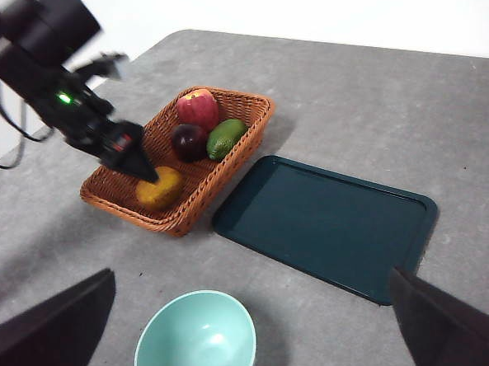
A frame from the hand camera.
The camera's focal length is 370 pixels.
With pixel columns counted from the left edge, is the tray seen at [340, 228]'s column minus the centre column negative or positive? -> positive
Which half of a non-mirrored copy of this photo contains the part of the tray seen at [340, 228], right or left? -> right
